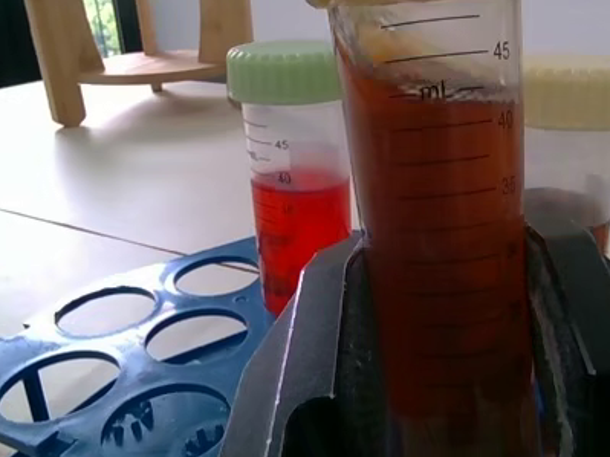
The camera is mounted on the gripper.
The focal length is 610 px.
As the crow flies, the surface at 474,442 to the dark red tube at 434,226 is 3.6 centimeters.
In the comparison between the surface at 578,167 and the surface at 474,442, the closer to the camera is the surface at 474,442.
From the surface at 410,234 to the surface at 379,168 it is 1.0 centimeters.
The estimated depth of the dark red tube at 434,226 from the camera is 8.2 centimeters.
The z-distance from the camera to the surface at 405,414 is 9.3 centimeters.
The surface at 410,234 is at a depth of 8.4 centimeters.
